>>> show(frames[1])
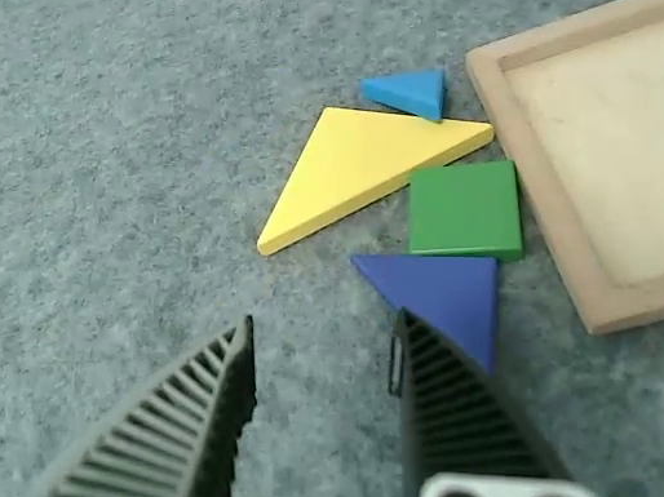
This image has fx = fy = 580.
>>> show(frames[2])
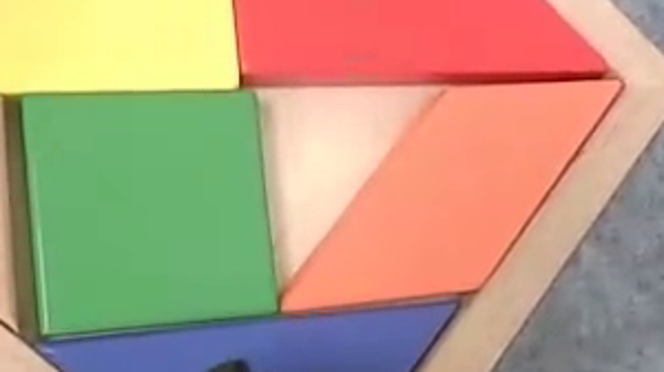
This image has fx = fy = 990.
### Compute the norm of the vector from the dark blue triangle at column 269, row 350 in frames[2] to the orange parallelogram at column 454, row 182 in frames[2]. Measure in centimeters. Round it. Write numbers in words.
Four centimetres.

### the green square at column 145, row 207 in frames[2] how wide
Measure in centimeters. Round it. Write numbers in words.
Four centimetres.

